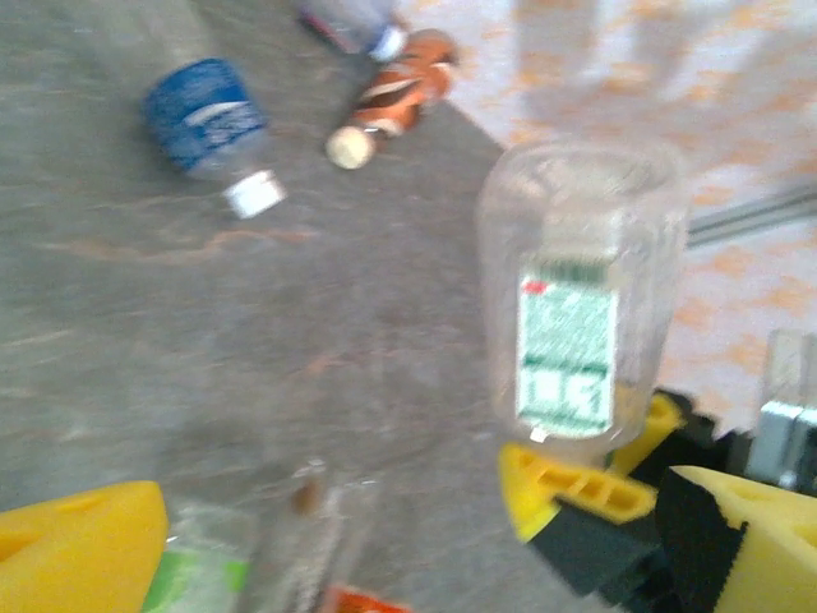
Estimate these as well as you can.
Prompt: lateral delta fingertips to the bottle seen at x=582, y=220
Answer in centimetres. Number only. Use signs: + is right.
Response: 4.8

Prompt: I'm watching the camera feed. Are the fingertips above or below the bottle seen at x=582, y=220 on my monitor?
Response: below

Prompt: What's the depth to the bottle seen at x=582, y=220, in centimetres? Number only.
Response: 14.0

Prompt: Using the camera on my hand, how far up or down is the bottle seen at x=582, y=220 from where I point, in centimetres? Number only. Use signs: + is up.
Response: 3.3

